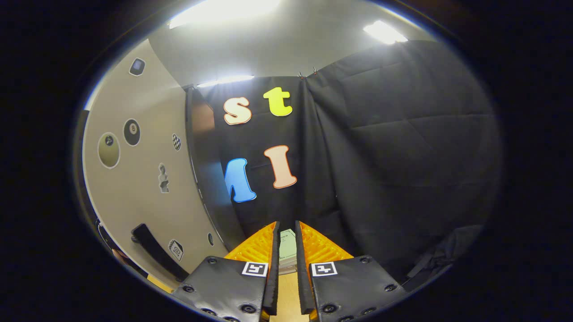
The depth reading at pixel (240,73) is 0.923 m.
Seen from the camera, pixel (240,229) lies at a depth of 0.663 m.
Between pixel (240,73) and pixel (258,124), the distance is 0.596 m.
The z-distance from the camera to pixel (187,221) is 0.230 m.
